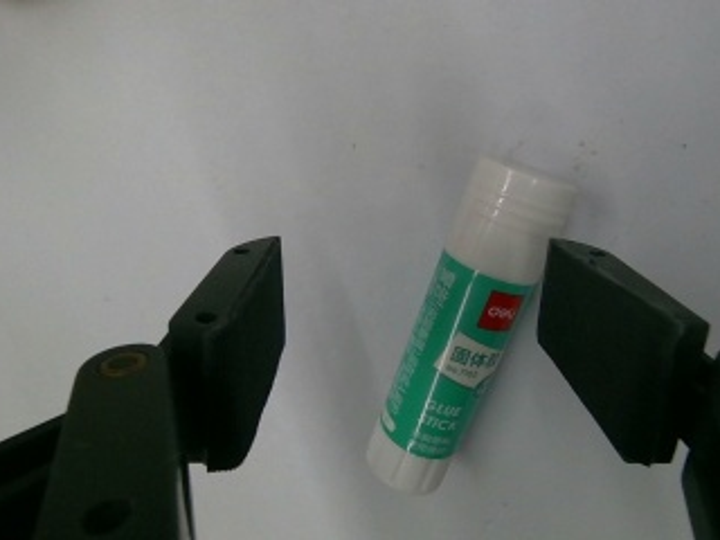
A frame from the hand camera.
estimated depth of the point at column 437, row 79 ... 137 millimeters
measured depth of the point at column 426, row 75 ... 138 millimeters
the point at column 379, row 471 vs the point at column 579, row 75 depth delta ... 23 millimeters
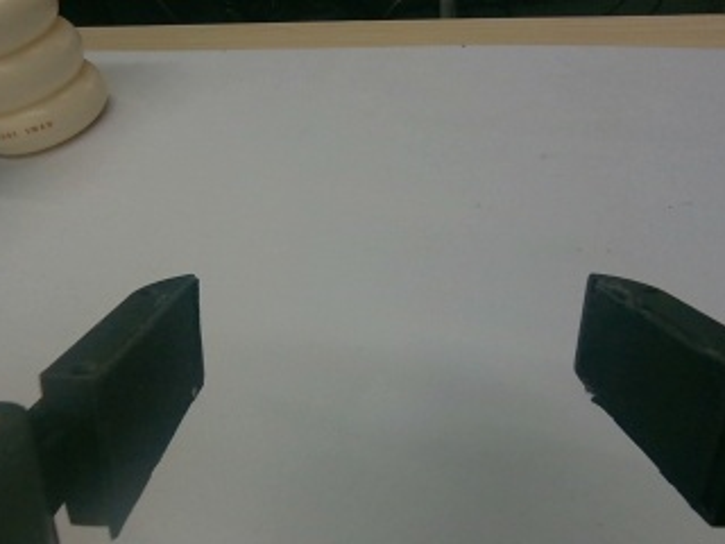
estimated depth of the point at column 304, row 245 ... 236 millimeters
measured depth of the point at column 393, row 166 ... 267 millimeters
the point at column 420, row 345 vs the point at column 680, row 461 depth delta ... 116 millimeters
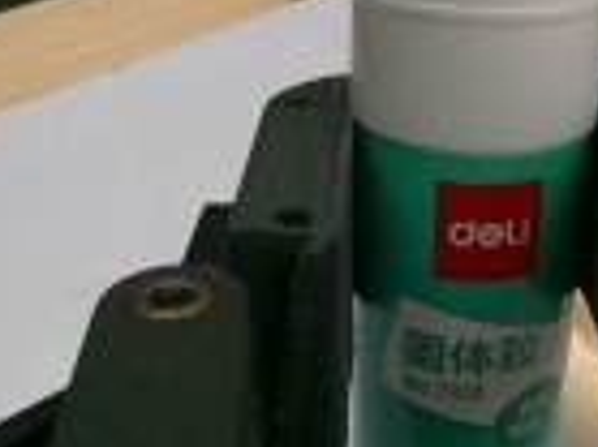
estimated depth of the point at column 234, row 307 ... 74 millimeters
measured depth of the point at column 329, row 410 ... 83 millimeters
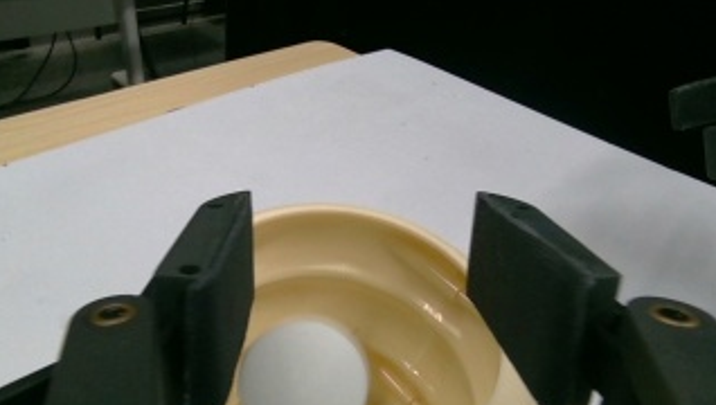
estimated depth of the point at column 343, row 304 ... 169 millimeters
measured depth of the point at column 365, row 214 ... 156 millimeters
